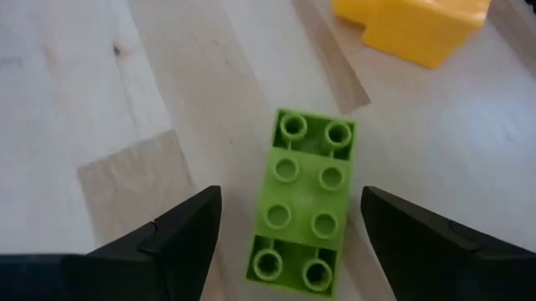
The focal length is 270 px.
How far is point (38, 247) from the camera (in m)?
0.112
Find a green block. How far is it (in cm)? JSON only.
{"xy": [296, 250], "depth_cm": 9.3}
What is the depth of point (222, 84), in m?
0.129
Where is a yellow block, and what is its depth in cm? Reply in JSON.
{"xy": [417, 28], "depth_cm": 11.2}
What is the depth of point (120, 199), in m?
0.117
